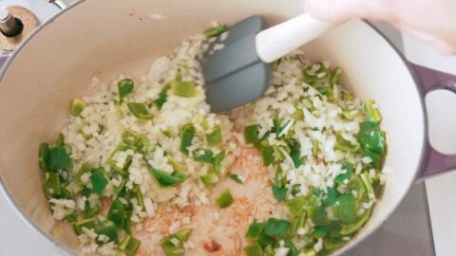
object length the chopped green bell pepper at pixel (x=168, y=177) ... 2.7 centimeters
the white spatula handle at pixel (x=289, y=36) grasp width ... 2.0 centimeters
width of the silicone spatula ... 5.2 centimeters
